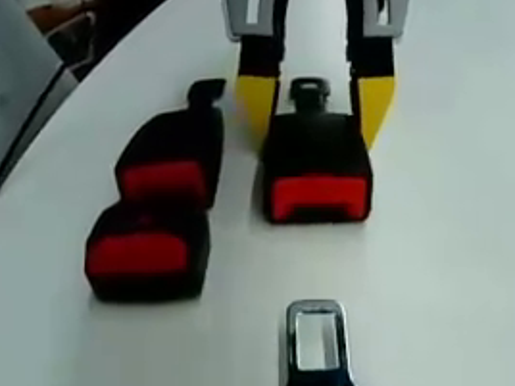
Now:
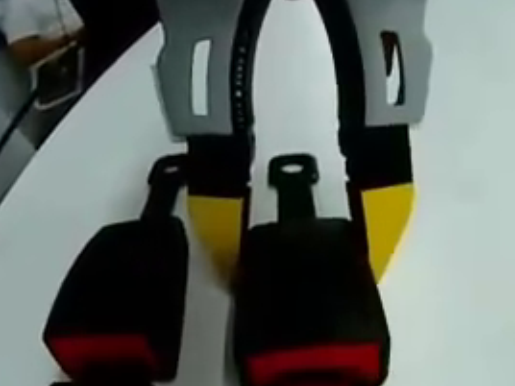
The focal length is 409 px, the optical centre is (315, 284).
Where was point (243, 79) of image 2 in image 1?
[282, 3]
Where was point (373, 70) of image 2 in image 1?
[369, 1]
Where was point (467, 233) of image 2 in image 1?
[441, 136]
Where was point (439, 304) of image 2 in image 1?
[415, 174]
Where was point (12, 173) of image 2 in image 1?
[60, 97]
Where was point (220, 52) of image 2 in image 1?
out of view
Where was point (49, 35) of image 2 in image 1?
[63, 4]
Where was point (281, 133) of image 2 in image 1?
[301, 62]
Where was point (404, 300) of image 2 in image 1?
[389, 170]
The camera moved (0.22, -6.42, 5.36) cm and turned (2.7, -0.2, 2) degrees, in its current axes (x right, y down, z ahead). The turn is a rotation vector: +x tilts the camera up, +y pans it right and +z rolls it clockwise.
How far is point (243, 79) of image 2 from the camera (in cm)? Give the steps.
In image 1: (282, 3)
Lens distortion: too large to triangulate
Depth ≈ 12.6 cm
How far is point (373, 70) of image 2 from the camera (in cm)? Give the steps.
In image 1: (369, 1)
Lens distortion: too large to triangulate
Depth ≈ 12.9 cm
